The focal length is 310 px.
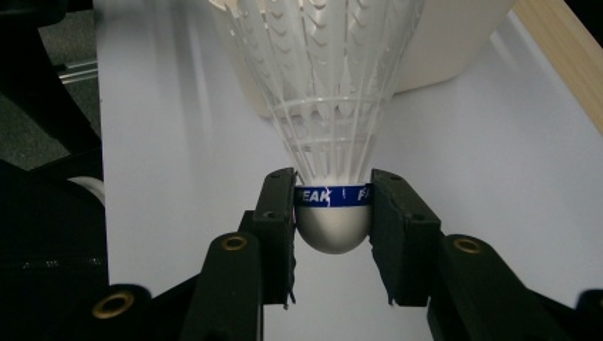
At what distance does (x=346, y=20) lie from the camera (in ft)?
0.24

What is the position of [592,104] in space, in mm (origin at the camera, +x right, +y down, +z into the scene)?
(342, -77, 361)

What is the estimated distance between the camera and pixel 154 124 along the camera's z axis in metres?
0.34

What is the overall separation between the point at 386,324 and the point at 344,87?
0.792 feet

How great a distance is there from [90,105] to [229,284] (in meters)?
1.33

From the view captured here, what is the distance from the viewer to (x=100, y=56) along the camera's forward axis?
368 mm

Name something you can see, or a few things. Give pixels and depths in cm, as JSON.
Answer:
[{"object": "shuttlecock", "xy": [332, 107], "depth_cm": 8.1}]

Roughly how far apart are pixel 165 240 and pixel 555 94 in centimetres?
43.8

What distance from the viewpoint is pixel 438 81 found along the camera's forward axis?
33.2 centimetres

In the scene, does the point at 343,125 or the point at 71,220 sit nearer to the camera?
the point at 343,125

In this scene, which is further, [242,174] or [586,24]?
[586,24]

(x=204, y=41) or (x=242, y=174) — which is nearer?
(x=242, y=174)

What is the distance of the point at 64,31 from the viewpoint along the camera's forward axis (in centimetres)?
124.3

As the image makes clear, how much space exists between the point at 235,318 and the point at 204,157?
0.29 metres

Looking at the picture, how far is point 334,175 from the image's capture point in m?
0.09

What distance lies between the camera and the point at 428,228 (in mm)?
71

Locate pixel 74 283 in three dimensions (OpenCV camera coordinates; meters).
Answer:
(-0.230, 0.115, 0.312)

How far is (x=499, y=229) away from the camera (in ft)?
0.94
